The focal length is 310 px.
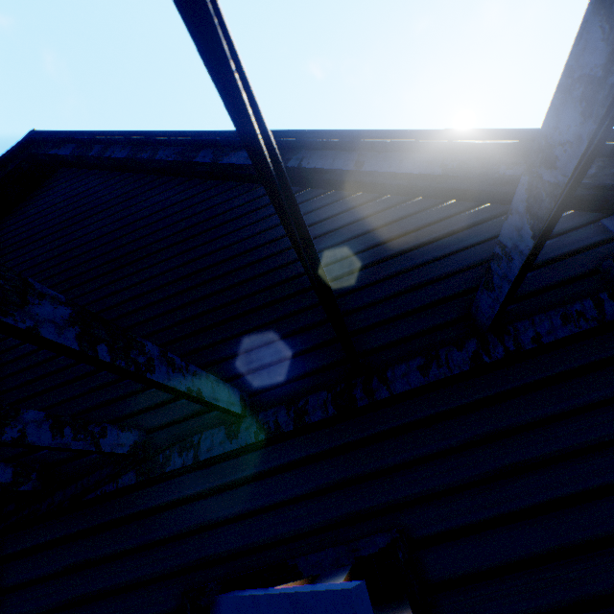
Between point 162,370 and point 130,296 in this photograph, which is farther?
point 130,296

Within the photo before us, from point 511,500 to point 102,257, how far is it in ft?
13.1

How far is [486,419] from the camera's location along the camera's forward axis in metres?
1.66

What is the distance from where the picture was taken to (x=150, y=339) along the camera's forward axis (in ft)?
8.50

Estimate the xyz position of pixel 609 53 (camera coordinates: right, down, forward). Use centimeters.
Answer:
(66, -55, 67)

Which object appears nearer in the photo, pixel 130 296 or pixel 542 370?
pixel 542 370

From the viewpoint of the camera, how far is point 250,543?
66.5 inches

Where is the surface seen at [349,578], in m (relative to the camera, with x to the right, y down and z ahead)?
(1.08, 6.85, 7.76)

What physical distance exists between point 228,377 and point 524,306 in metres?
1.99

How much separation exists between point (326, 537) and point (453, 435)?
863mm

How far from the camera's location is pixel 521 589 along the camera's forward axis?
1330 mm

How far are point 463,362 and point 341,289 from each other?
953mm

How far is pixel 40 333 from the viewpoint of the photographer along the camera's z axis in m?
0.86

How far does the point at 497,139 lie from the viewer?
1.92 meters

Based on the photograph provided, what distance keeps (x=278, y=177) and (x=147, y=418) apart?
2.22 metres

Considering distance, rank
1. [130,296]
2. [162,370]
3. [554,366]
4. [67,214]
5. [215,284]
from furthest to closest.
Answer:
[67,214]
[130,296]
[215,284]
[554,366]
[162,370]

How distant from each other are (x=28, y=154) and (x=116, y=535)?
5004 mm

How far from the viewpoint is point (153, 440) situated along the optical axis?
2.14 m

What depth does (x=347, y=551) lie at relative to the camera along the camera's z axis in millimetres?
1543

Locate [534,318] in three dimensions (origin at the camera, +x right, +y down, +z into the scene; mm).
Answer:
(1322, 70, 1781)

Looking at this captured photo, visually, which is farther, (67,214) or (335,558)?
(67,214)

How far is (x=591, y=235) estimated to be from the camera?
198 cm

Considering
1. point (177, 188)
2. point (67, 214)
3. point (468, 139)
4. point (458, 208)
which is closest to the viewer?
point (468, 139)
